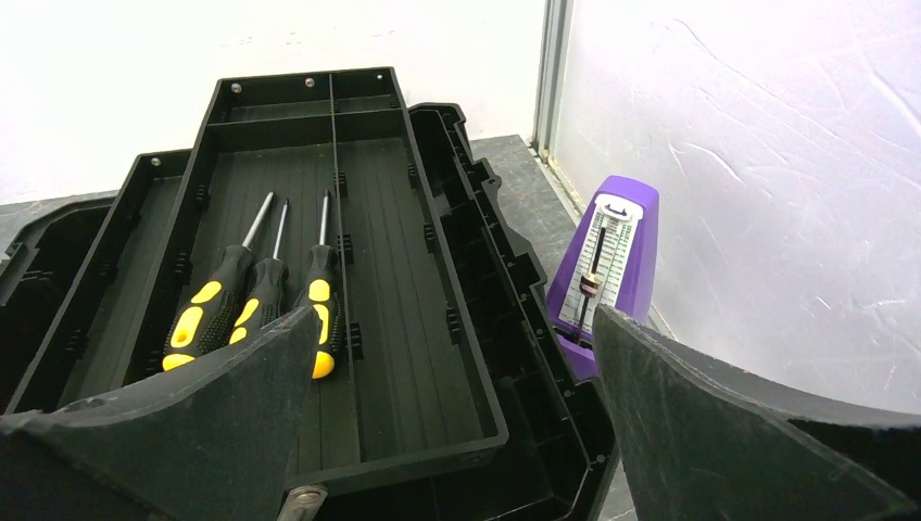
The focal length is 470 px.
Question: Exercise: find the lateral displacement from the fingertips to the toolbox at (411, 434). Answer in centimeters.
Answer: Left 2.0cm.

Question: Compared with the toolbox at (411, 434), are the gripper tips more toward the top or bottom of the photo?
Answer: Top.

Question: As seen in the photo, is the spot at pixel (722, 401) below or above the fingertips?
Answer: Below.

